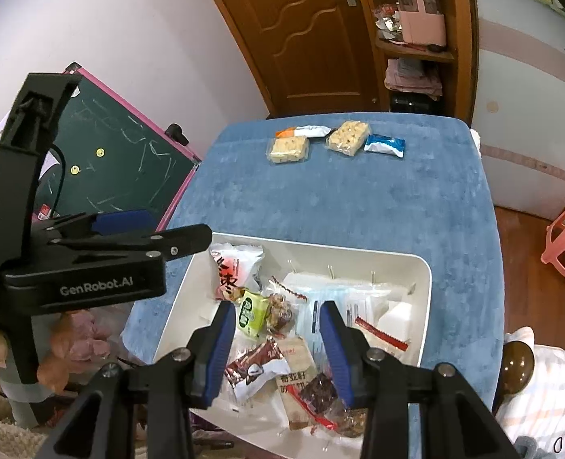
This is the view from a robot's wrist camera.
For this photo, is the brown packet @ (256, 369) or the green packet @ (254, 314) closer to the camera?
brown packet
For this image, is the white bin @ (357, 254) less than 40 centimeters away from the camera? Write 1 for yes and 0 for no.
1
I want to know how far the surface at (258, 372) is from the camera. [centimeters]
25.9
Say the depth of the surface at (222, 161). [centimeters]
60.2
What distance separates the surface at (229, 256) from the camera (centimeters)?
34.5
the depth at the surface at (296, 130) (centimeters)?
52.2
